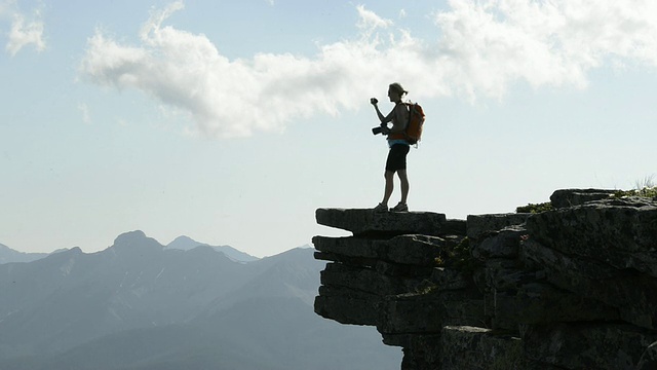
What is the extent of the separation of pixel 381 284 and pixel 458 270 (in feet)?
13.7

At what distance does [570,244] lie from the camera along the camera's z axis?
30.2 ft

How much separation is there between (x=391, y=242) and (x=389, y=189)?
2154 millimetres

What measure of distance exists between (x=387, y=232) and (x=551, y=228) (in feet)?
39.3

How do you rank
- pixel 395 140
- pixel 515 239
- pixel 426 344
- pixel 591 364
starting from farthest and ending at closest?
pixel 395 140 > pixel 426 344 > pixel 515 239 > pixel 591 364

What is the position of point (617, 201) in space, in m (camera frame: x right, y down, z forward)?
(3.86, 0.23, 9.42)

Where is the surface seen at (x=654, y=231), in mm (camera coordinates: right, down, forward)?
(3647, 523, 7895)

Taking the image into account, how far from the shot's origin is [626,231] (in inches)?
324

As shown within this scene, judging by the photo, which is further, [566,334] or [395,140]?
[395,140]

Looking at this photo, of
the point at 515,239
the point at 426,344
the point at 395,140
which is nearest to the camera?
the point at 515,239

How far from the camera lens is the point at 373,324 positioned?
70.6 feet

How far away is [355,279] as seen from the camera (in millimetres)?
22203

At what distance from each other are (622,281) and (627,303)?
0.30m

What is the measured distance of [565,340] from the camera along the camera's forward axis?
9.46m

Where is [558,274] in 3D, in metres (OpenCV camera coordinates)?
(3.16, 1.23, 9.67)

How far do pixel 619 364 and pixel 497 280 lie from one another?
2.23m

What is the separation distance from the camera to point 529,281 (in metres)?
10.1

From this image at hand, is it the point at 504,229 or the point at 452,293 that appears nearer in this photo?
the point at 504,229

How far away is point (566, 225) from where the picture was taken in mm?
9227

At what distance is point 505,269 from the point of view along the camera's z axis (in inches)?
423

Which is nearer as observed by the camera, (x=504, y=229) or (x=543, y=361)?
(x=543, y=361)

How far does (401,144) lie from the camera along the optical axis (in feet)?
68.7

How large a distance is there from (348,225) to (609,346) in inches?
555
